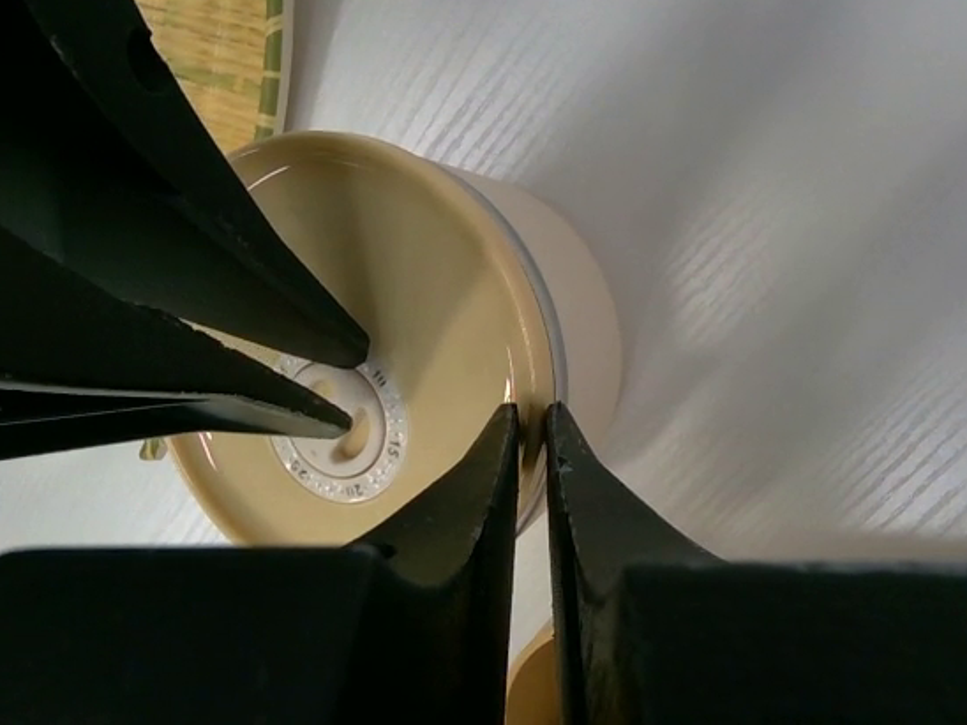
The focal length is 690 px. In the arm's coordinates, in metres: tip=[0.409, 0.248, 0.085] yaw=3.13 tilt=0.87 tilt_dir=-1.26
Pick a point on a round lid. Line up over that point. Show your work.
Round lid: pixel (390, 231)
Where the gripper would land: (593, 387)
Offset right in the picture ~ -0.031 m
Offset up in the picture ~ 0.040 m
Picture right, in the arm's axes = (cos(yaw), sin(yaw)) = (cos(3.13), sin(3.13)) = (-1.000, 0.012)
Picture up, in the arm's axes = (-sin(yaw), cos(yaw)) = (-0.012, -1.000)
Move = offset right * picture right + offset up * picture up = -0.031 * (-1.000, 0.012) + 0.040 * (-0.012, -1.000) = (0.031, -0.040) m
Goal = tip + move = (0.409, 0.248) + (0.031, -0.040) = (0.440, 0.208) m
Distance to move = sqrt(0.031**2 + (-0.040)**2) = 0.051 m
Lined up to begin with (within 0.02 m)? 0.051 >= 0.02, so no
